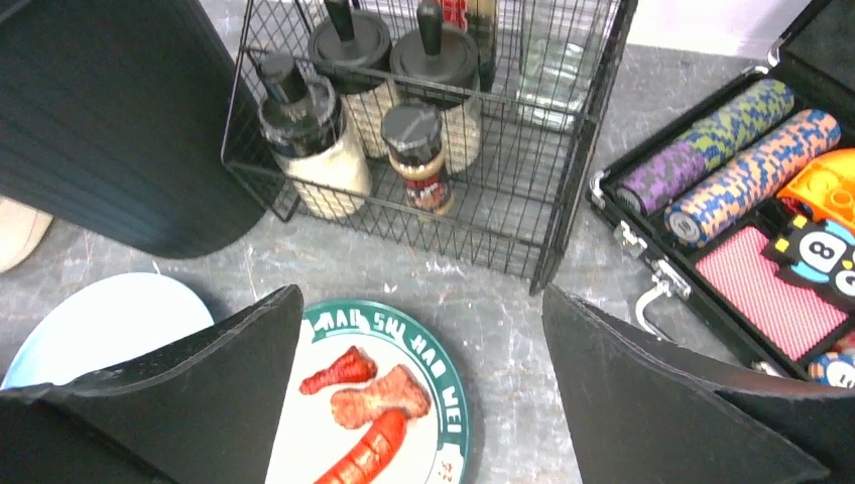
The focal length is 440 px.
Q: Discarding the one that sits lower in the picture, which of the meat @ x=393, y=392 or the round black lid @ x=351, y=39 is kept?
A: the round black lid
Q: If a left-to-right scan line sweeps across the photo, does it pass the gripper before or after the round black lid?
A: after
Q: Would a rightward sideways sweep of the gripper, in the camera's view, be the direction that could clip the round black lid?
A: no
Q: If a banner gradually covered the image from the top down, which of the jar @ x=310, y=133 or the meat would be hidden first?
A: the jar
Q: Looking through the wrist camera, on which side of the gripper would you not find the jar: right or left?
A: right
